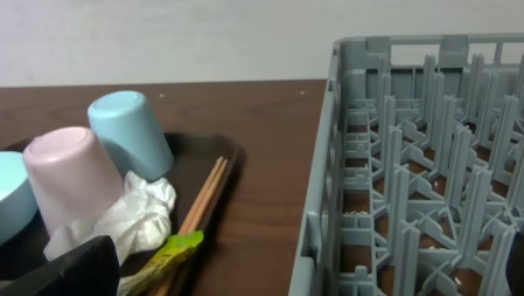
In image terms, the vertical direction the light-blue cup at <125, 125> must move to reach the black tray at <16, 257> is down.
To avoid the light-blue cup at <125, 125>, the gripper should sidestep right.
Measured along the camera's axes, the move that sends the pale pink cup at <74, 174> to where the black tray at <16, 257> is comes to 5.9 centimetres left, 7.3 centimetres down and 1.4 centimetres forward.
